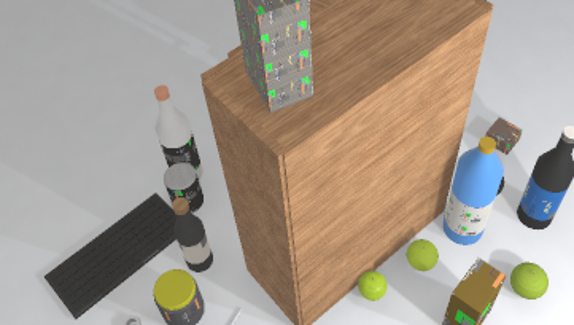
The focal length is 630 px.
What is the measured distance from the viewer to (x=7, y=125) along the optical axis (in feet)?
5.533

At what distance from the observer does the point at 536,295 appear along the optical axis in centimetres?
128.1

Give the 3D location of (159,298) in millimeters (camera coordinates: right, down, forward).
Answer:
(-247, 260, 1256)

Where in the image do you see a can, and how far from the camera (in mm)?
(183, 185), 1405 mm

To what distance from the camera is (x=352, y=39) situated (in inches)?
37.10

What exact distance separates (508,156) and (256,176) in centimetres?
81.7

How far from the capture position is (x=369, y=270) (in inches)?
53.35

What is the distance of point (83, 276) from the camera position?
4.598ft

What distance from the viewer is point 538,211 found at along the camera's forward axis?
1.354m

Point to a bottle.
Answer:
(175, 133)

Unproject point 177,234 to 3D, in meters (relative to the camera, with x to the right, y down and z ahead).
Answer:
(-0.221, 0.143, 1.294)

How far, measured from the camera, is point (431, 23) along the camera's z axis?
37.47 inches

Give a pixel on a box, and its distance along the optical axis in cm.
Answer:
(473,300), 116.1 cm

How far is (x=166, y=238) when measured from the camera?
1439 mm
